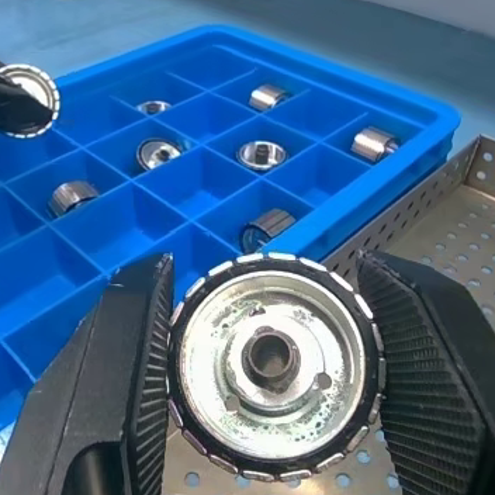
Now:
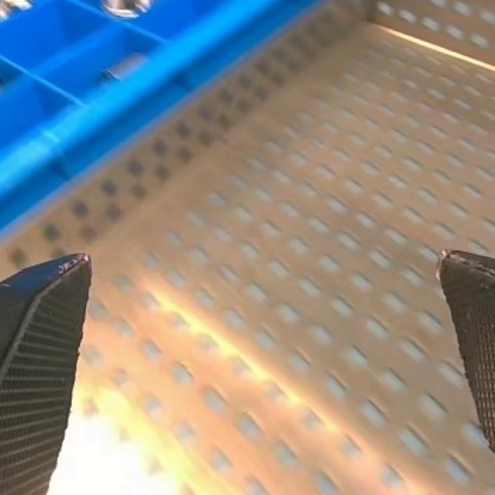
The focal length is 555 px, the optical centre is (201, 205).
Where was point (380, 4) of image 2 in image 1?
[478, 173]
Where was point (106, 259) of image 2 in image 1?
hidden
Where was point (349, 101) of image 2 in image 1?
[453, 259]
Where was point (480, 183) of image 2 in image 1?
out of view
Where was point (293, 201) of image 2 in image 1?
hidden
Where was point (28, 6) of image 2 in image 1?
[177, 154]
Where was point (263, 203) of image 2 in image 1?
hidden
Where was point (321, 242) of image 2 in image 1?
hidden
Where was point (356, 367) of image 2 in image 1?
out of view
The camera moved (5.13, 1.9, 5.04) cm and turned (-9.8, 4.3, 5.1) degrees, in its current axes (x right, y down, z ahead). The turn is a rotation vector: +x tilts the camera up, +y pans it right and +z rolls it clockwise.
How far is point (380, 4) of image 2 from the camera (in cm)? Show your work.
Match in image 1: (478, 173)
Lens distortion: small
Without the rotation = (478, 173) rotated by (9.8, -4.3, -5.1) degrees = (427, 56)
Disparity in y = 56 − 4 = 52 px
Pixels from centre = 56 − 205 = -149 px
Depth = (focal length × move down − pixels from centre × move ahead) / disparity = (555 × 1.9 − (-149) × 5.04) / 52 = (1054.5 − (-750.96)) / 52 = 1805.46 / 52 = 34.7 cm
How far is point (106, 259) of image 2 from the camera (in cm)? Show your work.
Match in image 1: hidden, so can't triangulate
Estimated depth ≈ 24.2 cm
